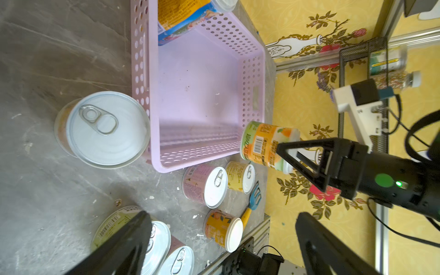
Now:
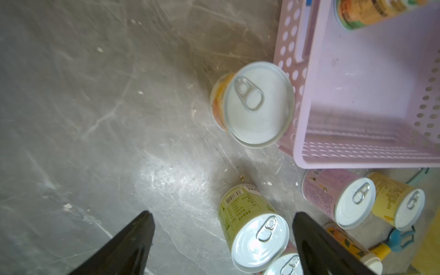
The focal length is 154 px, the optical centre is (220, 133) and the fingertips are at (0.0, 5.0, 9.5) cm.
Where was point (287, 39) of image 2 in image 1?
[138, 70]
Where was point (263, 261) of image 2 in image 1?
[152, 271]
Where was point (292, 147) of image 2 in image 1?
[151, 158]
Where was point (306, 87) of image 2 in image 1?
[152, 110]
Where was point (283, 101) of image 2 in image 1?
[139, 123]
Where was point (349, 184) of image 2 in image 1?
[209, 174]
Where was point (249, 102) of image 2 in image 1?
[102, 127]
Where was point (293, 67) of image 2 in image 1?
[145, 94]
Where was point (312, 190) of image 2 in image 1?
[189, 188]
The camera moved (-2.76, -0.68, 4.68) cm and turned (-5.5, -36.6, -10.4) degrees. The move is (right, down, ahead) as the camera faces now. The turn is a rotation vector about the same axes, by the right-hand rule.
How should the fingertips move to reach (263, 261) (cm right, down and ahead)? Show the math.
Match in image 1: (152, 271)
Lens distortion: small
Without the rotation = (152, 271) rotated by (5.5, 36.6, 10.4) degrees = (237, 231)
Disparity in y = 231 - 261 = -30 px
Pixels from centre = 231 - 133 = 98 px
Depth = (focal length * move down - pixels from centre * move ahead) / disparity = (154 * (-0.68) - 98 * 4.68) / (-30) = (-104.72 - 458.64) / (-30) = -563.36 / (-30) = 18.8 cm
Right of the camera: about 5.2 cm
Down from the camera: about 14.8 cm
Offset = (right, down, depth) - fingertips = (5.2, 14.8, 18.8) - (0.0, 5.0, 9.5) = (5.2, 9.8, 9.3) cm
Between the fingers? no
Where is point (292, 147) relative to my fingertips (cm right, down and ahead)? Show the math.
Match in image 1: (151, 158)
Lens distortion: small
Without the rotation = (151, 158) rotated by (5.5, 36.6, 10.4) degrees = (252, 138)
Disparity in x = 252 - 292 = -40 px
Pixels from centre = 252 - 220 = 32 px
Depth = (focal length * move right - pixels from centre * move ahead) / disparity = (154 * (-2.76) - 32 * 4.68) / (-40) = (-425.04 - 149.76) / (-40) = -574.8 / (-40) = 14.4 cm
Right of the camera = (x - centre x) * depth / focal length = (292 - 220) * 14.4 / 154 = 6.7 cm
Down from the camera = (y - centre y) * depth / focal length = (147 - 133) * 14.4 / 154 = 1.3 cm
Offset = (right, down, depth) - fingertips = (6.7, 1.3, 14.4) - (0.0, 5.0, 9.5) = (6.7, -3.7, 4.9) cm
Between the fingers? no
